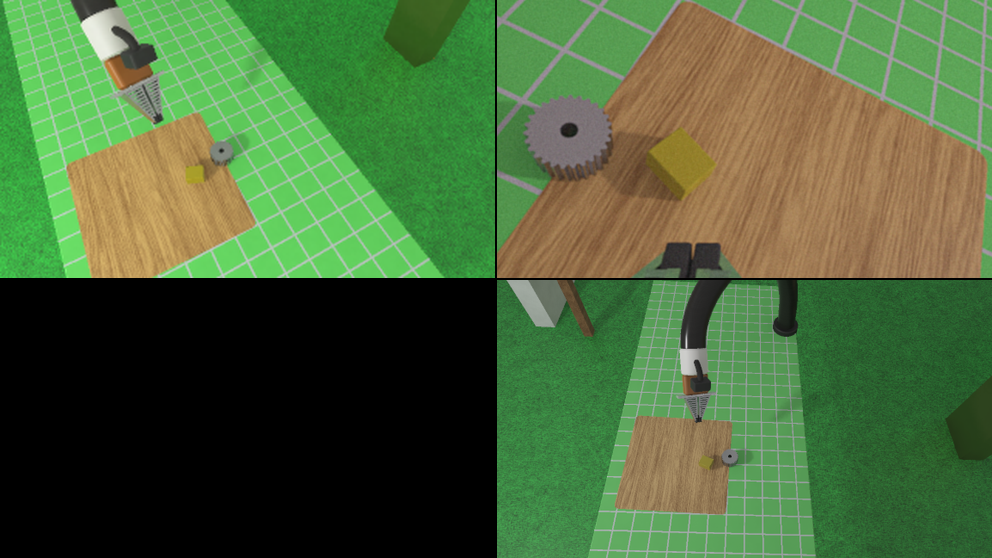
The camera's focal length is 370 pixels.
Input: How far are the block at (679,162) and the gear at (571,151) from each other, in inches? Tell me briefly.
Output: Best guess: 2.4 inches.
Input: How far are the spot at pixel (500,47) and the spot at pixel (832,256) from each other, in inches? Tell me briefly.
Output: Best guess: 10.2 inches.
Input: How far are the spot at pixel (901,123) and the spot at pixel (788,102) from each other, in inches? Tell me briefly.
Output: Best guess: 3.9 inches.
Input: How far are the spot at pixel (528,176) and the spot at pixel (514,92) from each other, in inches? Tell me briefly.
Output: Best guess: 2.3 inches.
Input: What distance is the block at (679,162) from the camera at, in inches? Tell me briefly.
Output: Approximately 8.6 inches.
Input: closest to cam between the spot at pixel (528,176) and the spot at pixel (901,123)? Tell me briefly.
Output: The spot at pixel (528,176) is nearer.
